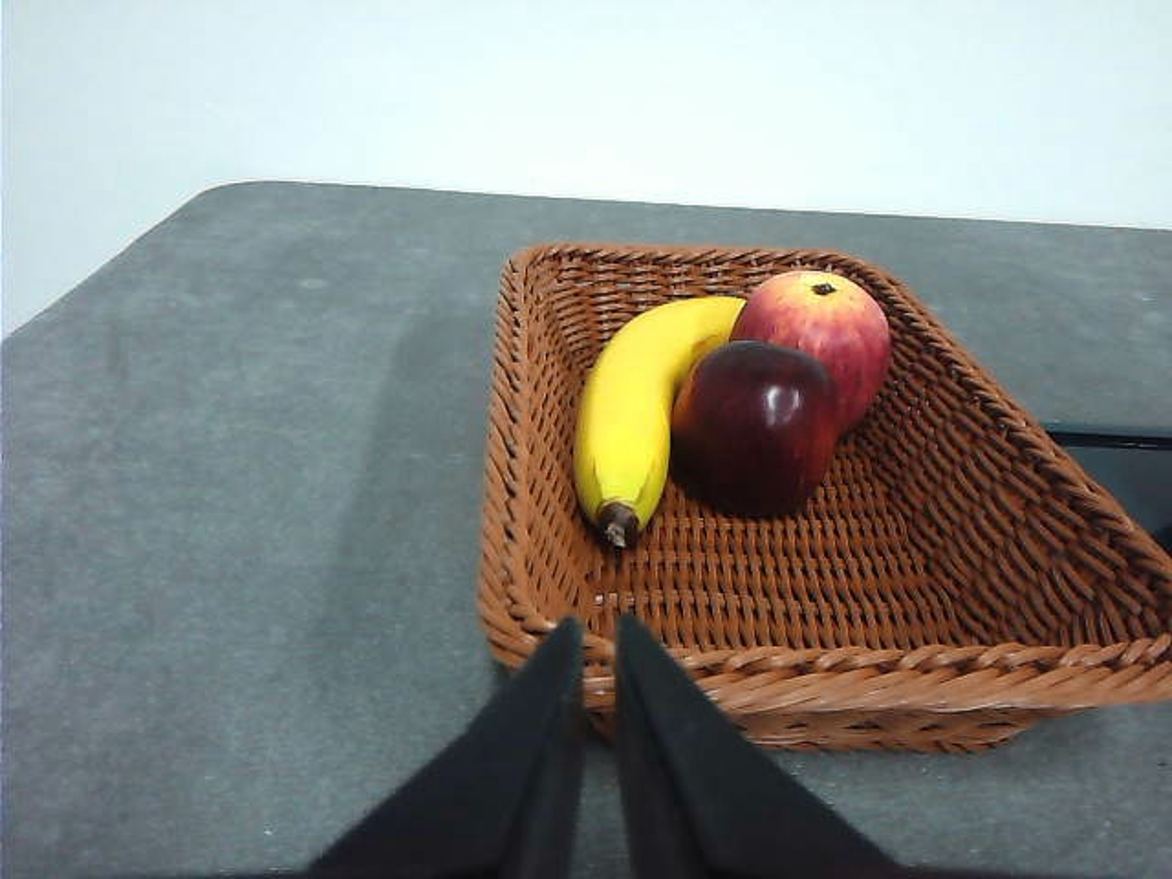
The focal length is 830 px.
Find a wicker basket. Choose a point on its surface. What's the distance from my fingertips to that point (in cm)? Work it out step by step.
Where the fingertips would meet: at (606, 639), depth ~ 12.3 cm
Wicker basket: at (962, 594), depth ~ 29.2 cm
Ahead = object depth - fingertip depth = 29.2 - 12.3 = 16.9 cm
Right of the fingertips ~ 12.6 cm
Down from the fingertips ~ 2.4 cm
Straight-line distance = sqrt(ahead**2 + right**2 + down**2) = sqrt(16.9**2 + 12.6**2 + 2.4**2) = 21.2 cm
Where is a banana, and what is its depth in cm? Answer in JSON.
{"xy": [645, 361], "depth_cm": 35.1}
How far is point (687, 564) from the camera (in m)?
0.31
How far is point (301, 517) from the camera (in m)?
0.34
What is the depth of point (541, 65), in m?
0.67
